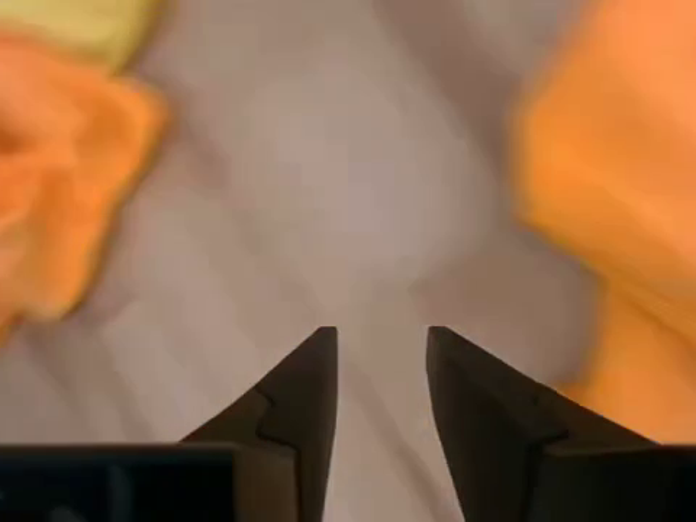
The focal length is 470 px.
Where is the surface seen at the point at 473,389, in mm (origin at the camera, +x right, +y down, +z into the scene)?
(21, 21, 78)

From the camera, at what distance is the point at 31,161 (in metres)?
0.28

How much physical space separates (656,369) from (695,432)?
0.03 meters

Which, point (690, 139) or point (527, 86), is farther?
point (527, 86)

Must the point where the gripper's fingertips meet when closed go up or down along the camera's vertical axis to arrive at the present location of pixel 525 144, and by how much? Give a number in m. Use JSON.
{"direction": "up", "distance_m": 0.068}

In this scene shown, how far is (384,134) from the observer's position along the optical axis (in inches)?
9.23

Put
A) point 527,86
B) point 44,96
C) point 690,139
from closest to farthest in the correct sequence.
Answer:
point 690,139, point 527,86, point 44,96

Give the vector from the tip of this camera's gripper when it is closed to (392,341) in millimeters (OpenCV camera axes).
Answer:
(12, 22, 129)

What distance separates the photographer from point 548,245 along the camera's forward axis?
21.6 centimetres

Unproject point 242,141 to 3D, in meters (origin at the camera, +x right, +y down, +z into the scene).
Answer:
(-0.057, -0.065, 0.256)

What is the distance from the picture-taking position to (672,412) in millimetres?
191

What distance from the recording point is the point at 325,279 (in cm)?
24.7

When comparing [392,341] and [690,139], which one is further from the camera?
[392,341]

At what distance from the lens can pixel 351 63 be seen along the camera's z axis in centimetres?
23.8

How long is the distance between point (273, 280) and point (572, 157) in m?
0.16

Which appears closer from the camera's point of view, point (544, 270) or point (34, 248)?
point (544, 270)

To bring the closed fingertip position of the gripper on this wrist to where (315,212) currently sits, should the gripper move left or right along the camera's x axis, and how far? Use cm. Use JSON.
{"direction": "left", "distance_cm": 2.7}

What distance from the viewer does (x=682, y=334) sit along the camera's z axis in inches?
7.26

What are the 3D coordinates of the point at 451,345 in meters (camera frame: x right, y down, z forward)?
(0.021, 0.017, 0.094)

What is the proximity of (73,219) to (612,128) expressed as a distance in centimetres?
28.4

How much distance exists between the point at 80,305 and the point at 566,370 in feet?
0.92

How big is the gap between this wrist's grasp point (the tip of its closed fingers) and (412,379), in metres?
0.14

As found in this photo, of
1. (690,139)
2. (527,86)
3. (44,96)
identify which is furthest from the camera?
(44,96)

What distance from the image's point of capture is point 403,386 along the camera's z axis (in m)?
0.24

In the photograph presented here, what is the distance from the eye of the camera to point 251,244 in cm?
25.8

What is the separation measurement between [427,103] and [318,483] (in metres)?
0.19

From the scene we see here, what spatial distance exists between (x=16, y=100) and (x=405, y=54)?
0.758 feet
